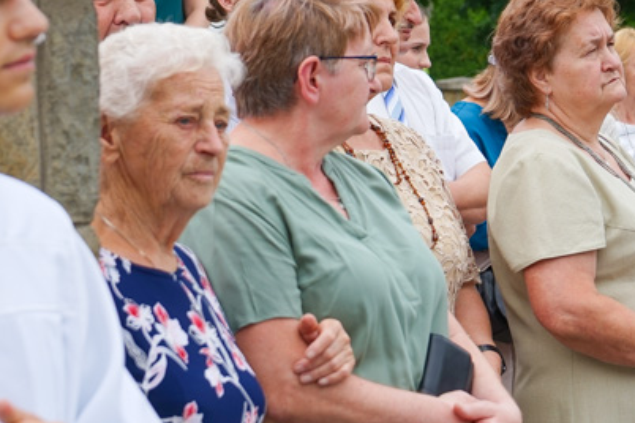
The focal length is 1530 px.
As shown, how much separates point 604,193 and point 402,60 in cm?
150

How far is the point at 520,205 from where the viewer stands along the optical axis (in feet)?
12.5

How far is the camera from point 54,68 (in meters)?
2.52

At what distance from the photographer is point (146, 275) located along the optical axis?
8.58ft

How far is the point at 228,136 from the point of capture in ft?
10.1

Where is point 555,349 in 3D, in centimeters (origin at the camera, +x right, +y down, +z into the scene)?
(60, 35, 383)

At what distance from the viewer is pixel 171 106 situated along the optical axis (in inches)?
107

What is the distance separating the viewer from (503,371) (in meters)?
4.86

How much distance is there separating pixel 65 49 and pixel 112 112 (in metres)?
0.20

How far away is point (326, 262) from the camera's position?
3.01 meters

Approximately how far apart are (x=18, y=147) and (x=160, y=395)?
1.51ft

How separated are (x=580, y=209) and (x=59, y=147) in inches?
64.0

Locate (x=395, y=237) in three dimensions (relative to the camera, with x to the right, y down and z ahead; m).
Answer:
(0.17, 0.05, 3.23)

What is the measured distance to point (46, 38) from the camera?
2506 millimetres

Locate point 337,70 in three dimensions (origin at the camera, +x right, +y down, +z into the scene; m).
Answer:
(0.04, -0.29, 3.16)

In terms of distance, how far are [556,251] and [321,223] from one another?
0.85 m

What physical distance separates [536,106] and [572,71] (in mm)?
148

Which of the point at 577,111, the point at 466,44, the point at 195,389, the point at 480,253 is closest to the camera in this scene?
the point at 195,389

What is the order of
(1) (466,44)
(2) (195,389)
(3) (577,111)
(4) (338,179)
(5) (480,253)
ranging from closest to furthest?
1. (2) (195,389)
2. (4) (338,179)
3. (3) (577,111)
4. (5) (480,253)
5. (1) (466,44)

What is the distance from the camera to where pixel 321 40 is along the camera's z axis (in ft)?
10.3

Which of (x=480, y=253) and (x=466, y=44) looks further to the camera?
(x=466, y=44)

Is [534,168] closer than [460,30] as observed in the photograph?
Yes

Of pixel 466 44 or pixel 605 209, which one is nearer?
pixel 605 209
